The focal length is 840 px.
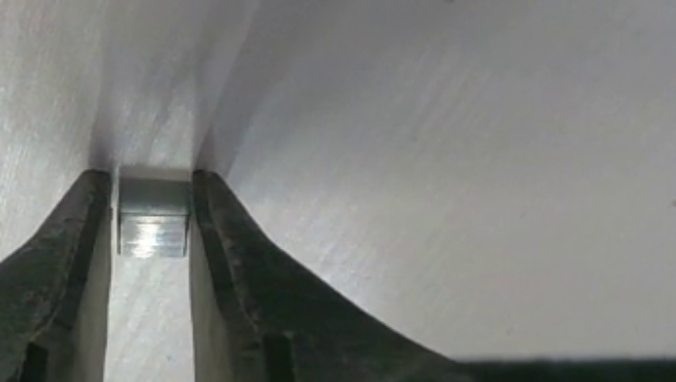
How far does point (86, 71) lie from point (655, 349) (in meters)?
0.14

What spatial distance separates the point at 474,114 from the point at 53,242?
0.07 meters

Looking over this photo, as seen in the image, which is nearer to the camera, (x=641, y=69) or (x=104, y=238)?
(x=104, y=238)

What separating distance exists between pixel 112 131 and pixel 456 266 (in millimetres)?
74

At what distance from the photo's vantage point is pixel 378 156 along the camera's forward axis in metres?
0.15

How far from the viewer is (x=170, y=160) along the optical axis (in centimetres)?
14.3

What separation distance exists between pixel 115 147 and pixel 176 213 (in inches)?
0.72

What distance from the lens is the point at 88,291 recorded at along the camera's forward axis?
0.291 ft

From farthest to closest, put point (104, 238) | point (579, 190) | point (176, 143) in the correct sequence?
point (579, 190) > point (176, 143) > point (104, 238)

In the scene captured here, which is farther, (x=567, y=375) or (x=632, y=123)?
(x=632, y=123)

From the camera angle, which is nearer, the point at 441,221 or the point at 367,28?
the point at 367,28

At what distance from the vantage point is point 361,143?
147mm

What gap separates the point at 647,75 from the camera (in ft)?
0.47

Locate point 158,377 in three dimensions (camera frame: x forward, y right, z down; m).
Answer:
(0.190, -0.041, 0.042)

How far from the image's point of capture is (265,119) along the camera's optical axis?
0.14 m

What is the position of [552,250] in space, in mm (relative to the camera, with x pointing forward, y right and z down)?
(174, 39, 11)

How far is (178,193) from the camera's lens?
0.15 metres

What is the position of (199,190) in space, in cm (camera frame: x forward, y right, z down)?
(12.7, -2.1, 0.0)

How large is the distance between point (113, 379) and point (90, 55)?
0.296ft

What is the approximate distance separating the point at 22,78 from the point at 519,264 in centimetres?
10.1

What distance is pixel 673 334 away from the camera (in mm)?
198

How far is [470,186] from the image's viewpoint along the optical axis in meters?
0.16

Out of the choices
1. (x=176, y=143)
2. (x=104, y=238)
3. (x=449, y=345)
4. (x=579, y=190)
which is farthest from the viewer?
(x=449, y=345)
